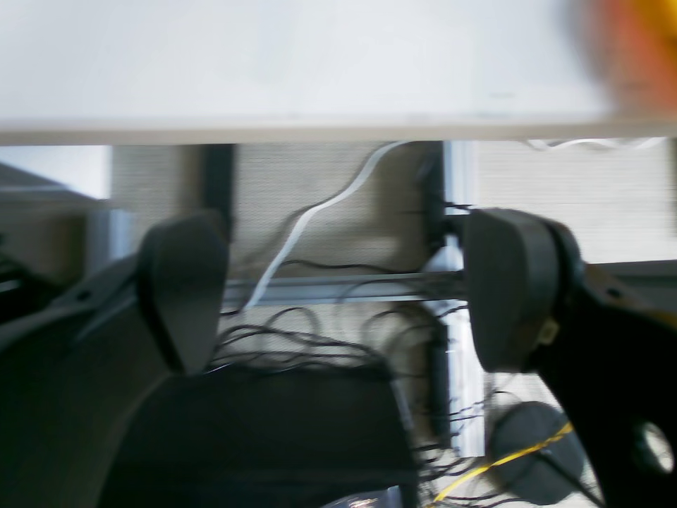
(1) distance the point at (324, 445) and the point at (332, 415)
In cm, please. Return JSON.
Solution: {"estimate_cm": 10.8}
(2) From the camera, how far is the point at (434, 398)? In cm, please. Return JSON.
Solution: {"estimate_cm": 92.9}
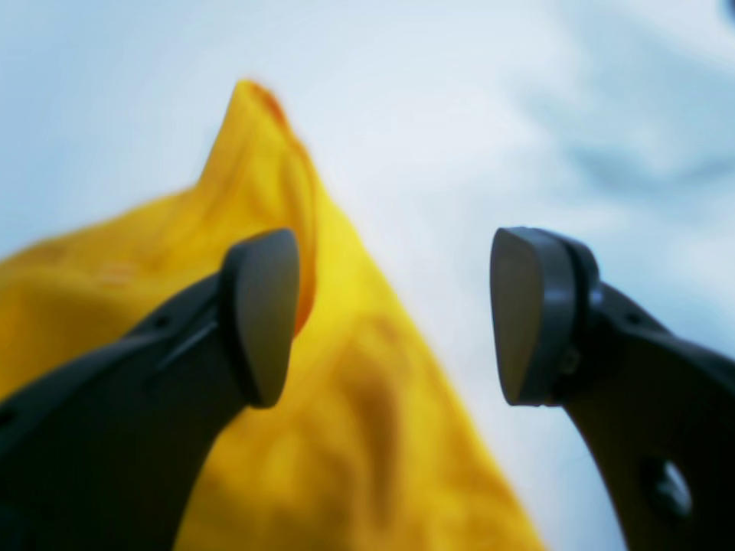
(3) distance the point at (676, 370) and the point at (142, 499)
In cm, please. Return JSON.
Solution: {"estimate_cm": 8.6}
(4) From the camera, how far is the point at (240, 316)? In cm, please. Return JSON.
Solution: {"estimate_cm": 8.5}
